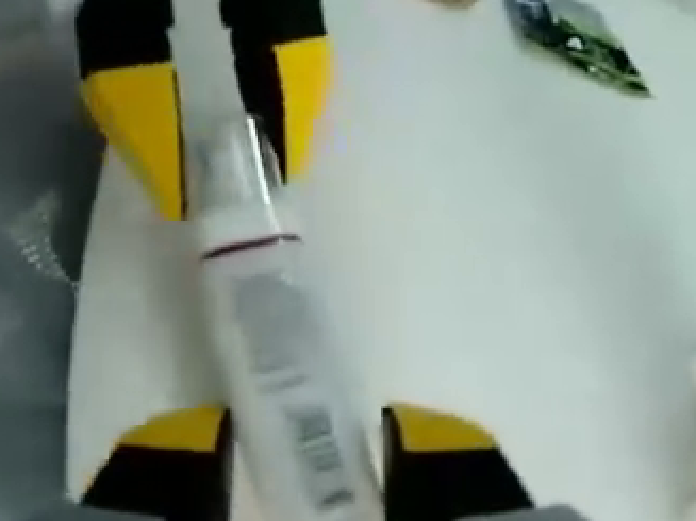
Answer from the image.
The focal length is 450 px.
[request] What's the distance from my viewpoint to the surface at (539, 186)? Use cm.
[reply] 20
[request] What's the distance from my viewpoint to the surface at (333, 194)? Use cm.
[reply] 18
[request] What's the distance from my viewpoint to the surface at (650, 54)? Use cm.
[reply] 33
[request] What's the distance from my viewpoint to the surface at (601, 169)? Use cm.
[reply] 22
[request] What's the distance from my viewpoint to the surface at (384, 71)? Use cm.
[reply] 22
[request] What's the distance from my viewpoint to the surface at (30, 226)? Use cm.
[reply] 15
